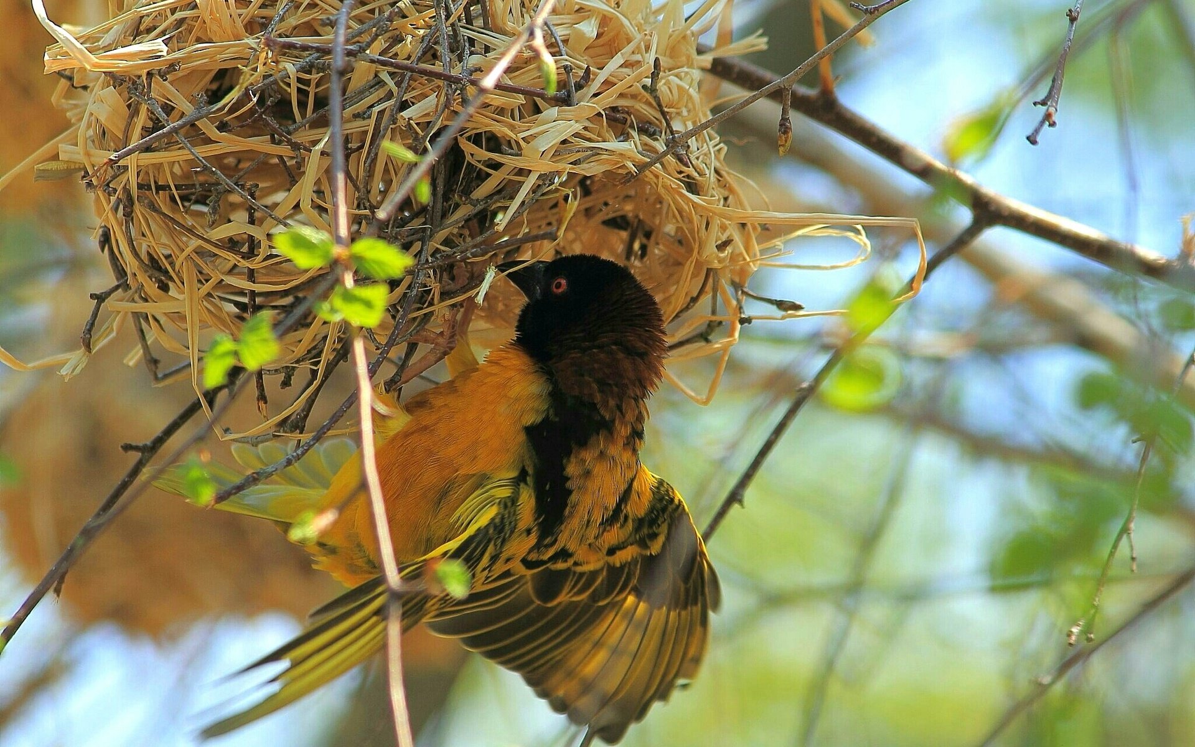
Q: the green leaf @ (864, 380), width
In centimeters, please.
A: 1.4 cm
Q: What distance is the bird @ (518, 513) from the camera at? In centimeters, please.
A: 32.2 cm
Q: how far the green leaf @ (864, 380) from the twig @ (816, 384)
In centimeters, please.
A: 3.4 cm
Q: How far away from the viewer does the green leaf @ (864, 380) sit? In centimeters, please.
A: 35.4 cm
